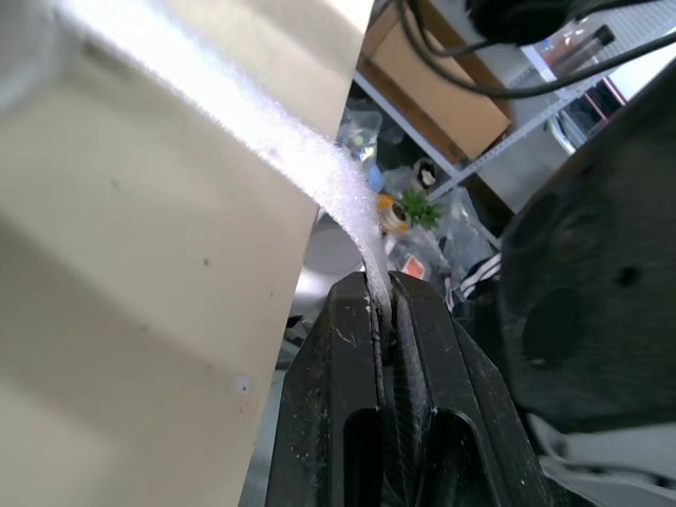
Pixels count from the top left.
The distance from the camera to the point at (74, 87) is 0.129 m.
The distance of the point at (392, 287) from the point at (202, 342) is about 0.068 m.
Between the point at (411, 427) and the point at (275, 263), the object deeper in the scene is the point at (275, 263).
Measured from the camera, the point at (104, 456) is 0.097 m away.
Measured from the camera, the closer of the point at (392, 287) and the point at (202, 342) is the point at (392, 287).
